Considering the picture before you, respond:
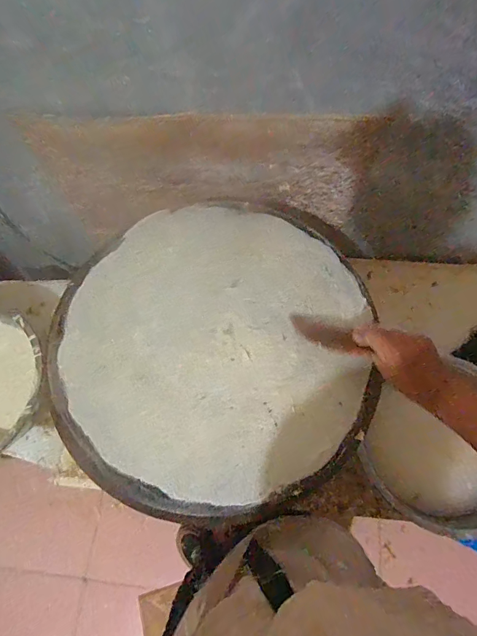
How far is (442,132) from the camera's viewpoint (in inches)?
24.63

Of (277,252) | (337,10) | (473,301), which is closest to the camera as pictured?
(337,10)

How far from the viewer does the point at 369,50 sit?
1.647 ft

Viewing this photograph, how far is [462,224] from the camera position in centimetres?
82.1

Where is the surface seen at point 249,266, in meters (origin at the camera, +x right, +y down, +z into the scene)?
(0.019, -0.090, 0.609)

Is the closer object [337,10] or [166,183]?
[337,10]

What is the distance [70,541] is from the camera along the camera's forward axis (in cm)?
127.2

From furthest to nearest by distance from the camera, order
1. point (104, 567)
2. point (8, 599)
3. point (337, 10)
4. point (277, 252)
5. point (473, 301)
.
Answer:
point (104, 567) → point (8, 599) → point (473, 301) → point (277, 252) → point (337, 10)

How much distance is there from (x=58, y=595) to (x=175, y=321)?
4.064 ft

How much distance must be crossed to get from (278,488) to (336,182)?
59.2cm

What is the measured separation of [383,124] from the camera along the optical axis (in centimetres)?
61.1

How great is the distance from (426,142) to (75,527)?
165.0 centimetres

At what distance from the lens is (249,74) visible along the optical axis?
1.856 feet

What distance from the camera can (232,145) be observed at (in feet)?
2.238

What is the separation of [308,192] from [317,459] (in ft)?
1.759

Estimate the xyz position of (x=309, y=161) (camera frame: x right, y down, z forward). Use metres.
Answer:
(0.135, -0.300, 0.679)

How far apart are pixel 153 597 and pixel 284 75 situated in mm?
1511

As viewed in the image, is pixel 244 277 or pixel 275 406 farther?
pixel 244 277

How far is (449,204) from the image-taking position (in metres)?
0.779

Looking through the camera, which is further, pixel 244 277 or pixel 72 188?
pixel 72 188

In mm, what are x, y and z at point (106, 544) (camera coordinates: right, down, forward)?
(-540, 928, 1371)

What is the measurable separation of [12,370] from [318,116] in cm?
89.5

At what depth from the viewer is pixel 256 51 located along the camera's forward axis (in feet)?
1.751
